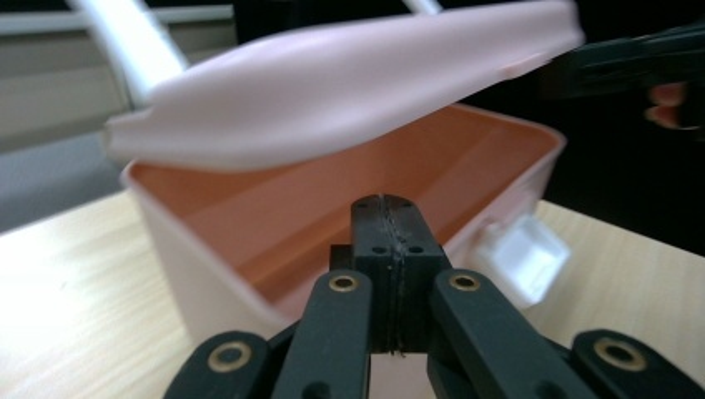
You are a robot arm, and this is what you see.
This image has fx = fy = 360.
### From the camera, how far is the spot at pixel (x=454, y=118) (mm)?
Estimated at 275 millimeters.

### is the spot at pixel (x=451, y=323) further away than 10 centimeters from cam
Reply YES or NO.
NO

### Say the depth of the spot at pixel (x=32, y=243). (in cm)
32.0 centimeters or so.

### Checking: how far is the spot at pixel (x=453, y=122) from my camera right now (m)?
I'd say 0.277 meters.

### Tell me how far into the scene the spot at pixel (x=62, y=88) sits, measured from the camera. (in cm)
I'd estimate 117.6 centimeters.

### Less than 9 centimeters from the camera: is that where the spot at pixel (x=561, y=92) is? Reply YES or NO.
NO

